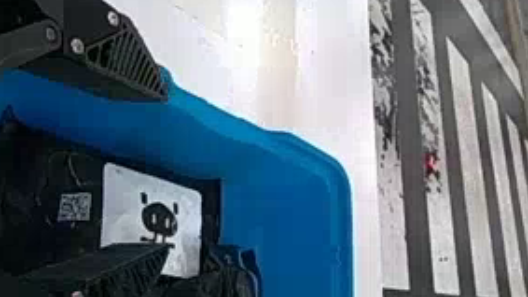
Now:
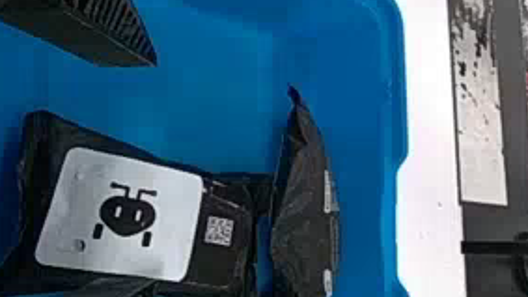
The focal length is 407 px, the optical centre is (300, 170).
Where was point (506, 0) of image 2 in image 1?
[408, 102]
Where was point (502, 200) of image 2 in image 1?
[406, 286]
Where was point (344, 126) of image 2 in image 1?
[293, 284]
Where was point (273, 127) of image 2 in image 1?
hidden
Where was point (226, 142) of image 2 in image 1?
out of view
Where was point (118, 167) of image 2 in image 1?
moved
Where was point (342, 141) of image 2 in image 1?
out of view
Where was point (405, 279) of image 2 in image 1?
out of view
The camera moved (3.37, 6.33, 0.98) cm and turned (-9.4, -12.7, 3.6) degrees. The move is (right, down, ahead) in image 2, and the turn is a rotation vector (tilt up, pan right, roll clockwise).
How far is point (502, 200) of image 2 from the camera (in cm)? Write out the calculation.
Match in image 1: (406, 286)
Lens distortion: small
Corrected for the turn = (406, 286) rotated by (9.4, 12.7, -3.6) degrees = (510, 213)
Parallax in y = 213 - 200 = 13 px
Pixels from centre = 213 - 170 = 43 px
Depth = (focal length * move down - pixels from centre * move ahead) / parallax = (407 * 6.33 - 43 * 0.98) / 13 = (2576.31 - 42.14) / 13 = 2534.17 / 13 = 194.9 cm
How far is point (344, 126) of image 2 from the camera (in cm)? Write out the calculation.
Match in image 1: (293, 284)
Lens distortion: small
Corrected for the turn = (293, 284) rotated by (9.4, 12.7, -3.6) degrees = (388, 213)
Parallax in y = 213 - 126 = 87 px
Pixels from centre = 213 - 170 = 43 px
Depth = (focal length * move down - pixels from centre * move ahead) / parallax = (407 * 6.33 - 43 * 0.98) / 87 = (2576.31 - 42.14) / 87 = 2534.17 / 87 = 29.1 cm
